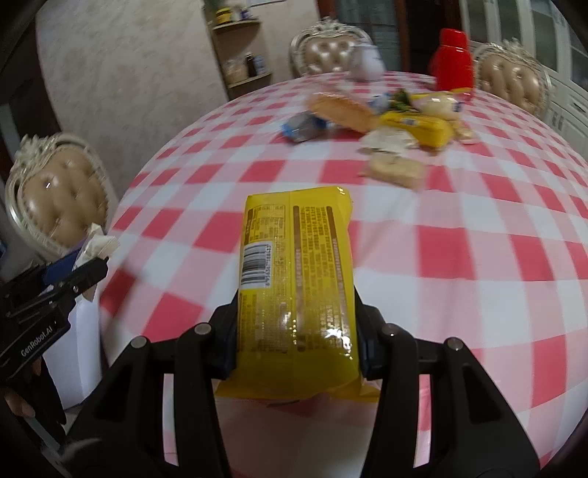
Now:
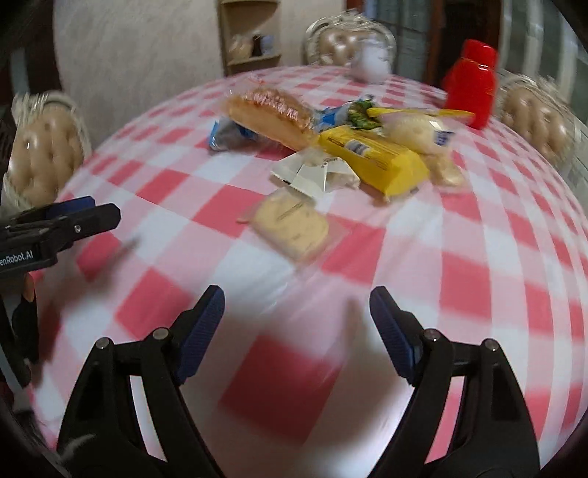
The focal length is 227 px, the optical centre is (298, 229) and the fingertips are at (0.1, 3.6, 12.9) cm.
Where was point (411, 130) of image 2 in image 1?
[436, 105]
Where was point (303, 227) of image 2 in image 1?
[405, 167]
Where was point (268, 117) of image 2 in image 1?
[344, 109]
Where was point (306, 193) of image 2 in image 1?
[395, 151]
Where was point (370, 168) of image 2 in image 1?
[421, 133]
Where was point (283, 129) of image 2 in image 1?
[356, 117]
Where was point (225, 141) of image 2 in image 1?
[303, 133]
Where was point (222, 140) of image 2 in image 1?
[301, 132]
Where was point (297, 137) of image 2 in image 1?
[365, 122]
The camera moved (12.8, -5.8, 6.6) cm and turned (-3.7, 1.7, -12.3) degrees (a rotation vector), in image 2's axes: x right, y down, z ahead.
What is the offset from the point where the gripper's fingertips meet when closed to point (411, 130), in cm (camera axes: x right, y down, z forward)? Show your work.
Match in image 1: (436, 105)
Lens distortion: too large to triangulate
Estimated depth: about 16.8 cm
Right of the camera: about 10.0 cm
Down from the camera: about -8.8 cm
Offset = (right, down, depth) - fingertips = (10.0, -8.8, 16.8) - (0.1, 3.6, 12.9) = (9.9, -12.4, 3.9) cm
Between the fingers? no
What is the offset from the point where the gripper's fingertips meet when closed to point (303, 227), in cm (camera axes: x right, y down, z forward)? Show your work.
Match in image 1: (405, 167)
Lens distortion: too large to triangulate
Estimated depth: about 16.2 cm
Right of the camera = (x - centre x) * depth / focal length = (303 - 298) * 16.2 / 227 = 0.4 cm
Down from the camera = (y - centre y) * depth / focal length = (227 - 229) * 16.2 / 227 = -0.1 cm
Offset = (right, down, depth) - fingertips = (0.4, -0.1, 16.2) - (0.1, 3.6, 12.9) = (0.3, -3.7, 3.3) cm
Between the fingers? no
